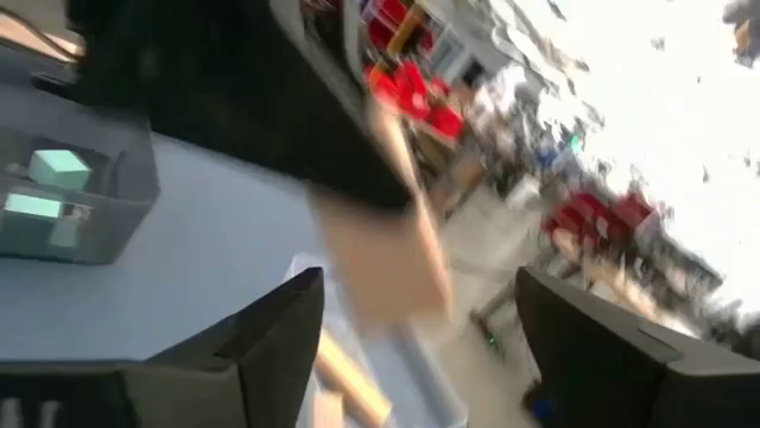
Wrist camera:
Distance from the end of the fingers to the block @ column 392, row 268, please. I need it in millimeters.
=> 9 mm
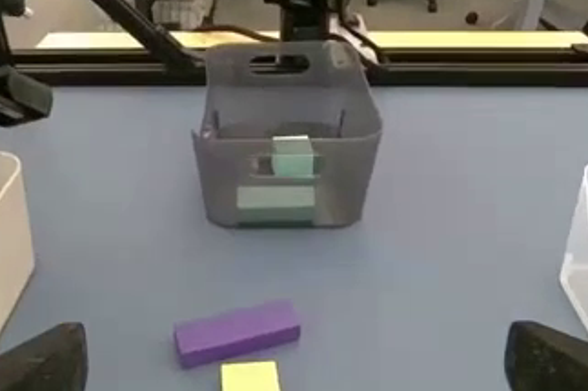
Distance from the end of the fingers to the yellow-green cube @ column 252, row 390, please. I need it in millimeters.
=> 219 mm
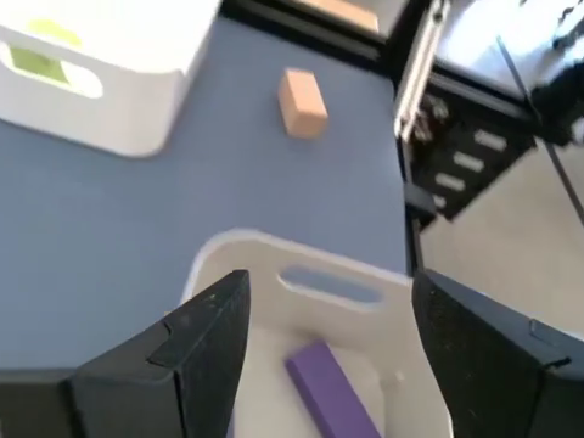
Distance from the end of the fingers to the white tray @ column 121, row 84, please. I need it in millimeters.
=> 190 mm
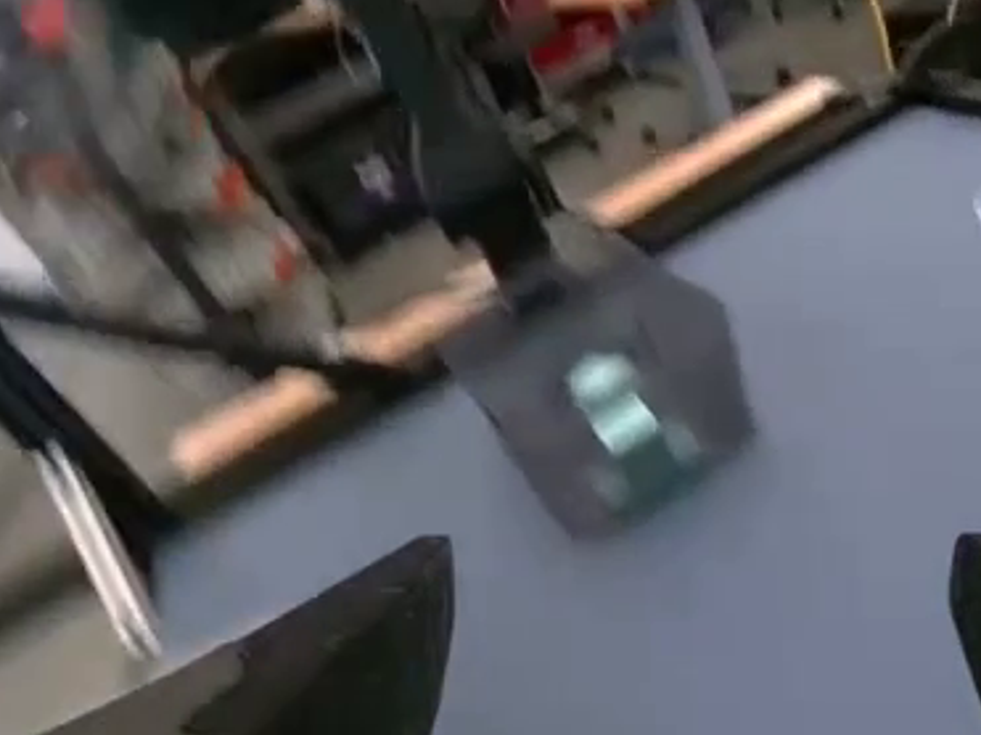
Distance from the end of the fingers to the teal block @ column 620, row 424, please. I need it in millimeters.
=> 325 mm
